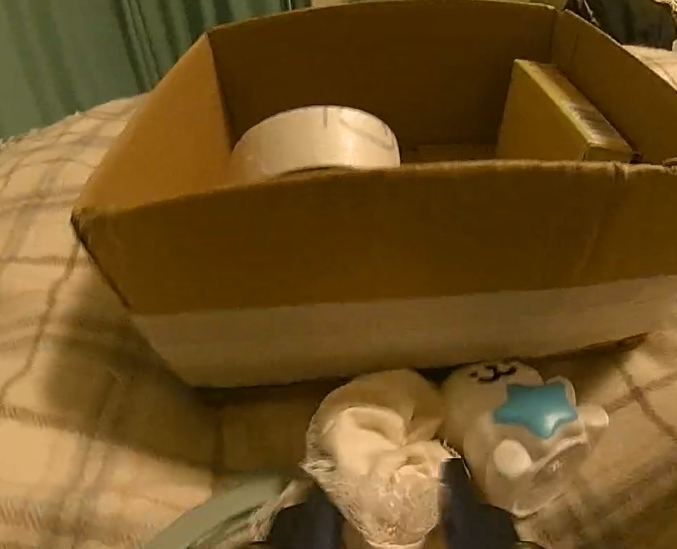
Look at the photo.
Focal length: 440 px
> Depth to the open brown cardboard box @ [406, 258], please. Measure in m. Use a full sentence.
The distance between the lens and the open brown cardboard box @ [406, 258] is 0.117 metres.
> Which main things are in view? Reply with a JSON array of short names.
["open cardboard box", "white roll", "small carton", "crumpled pale cloth", "small white figure with a star", "plaid blanket", "green curtain", "dark gripper fingers"]
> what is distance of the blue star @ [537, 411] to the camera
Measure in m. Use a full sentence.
The image puts the blue star @ [537, 411] at a depth of 0.124 metres.
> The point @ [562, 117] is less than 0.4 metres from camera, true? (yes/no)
yes
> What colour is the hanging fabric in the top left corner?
The hanging fabric is green.
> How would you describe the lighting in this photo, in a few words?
Dim, with a warm yellowish tint
